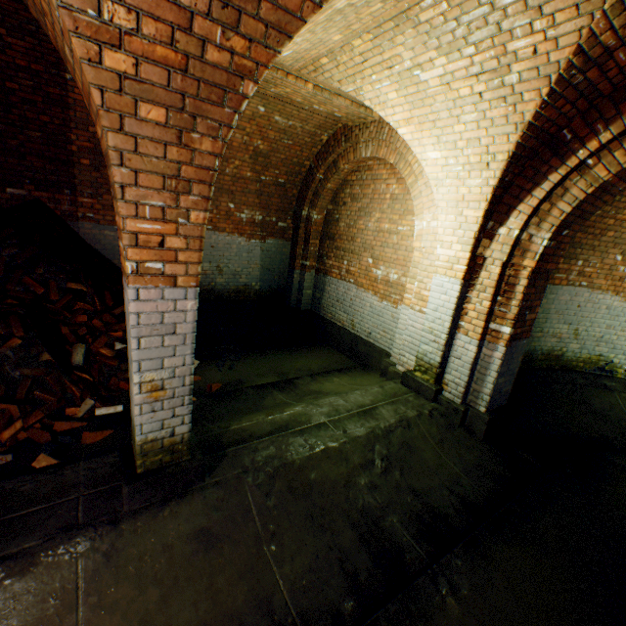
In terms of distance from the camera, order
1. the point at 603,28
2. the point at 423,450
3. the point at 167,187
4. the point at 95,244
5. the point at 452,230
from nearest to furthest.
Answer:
the point at 167,187, the point at 603,28, the point at 423,450, the point at 452,230, the point at 95,244

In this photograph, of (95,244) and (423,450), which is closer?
(423,450)

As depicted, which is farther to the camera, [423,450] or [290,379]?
[290,379]

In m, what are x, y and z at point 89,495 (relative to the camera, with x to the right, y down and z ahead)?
(-1.84, 1.50, 2.58)

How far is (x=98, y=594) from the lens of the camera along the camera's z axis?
2102 millimetres

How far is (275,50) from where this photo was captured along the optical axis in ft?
6.05

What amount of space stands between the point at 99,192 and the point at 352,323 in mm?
5594

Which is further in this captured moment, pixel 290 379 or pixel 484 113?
pixel 290 379

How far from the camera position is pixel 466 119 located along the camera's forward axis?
3543 millimetres

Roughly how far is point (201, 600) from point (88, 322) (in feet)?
14.1

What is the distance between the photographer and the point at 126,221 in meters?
1.96

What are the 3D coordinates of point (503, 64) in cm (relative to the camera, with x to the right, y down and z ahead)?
(176, -230, 290)

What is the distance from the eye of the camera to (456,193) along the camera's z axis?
415cm

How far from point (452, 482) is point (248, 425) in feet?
8.16

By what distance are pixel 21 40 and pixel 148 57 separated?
14.2 feet

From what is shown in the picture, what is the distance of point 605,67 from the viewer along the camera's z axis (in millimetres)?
2764

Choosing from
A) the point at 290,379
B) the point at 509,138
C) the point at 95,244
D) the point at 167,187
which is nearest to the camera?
the point at 167,187

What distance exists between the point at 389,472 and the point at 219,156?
3.57 meters

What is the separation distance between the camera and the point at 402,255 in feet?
19.3

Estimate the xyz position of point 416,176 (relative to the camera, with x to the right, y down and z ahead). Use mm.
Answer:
(1700, -2248, 5156)

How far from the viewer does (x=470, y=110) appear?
3.43 m

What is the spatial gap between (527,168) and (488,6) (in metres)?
1.78

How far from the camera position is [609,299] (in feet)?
19.2
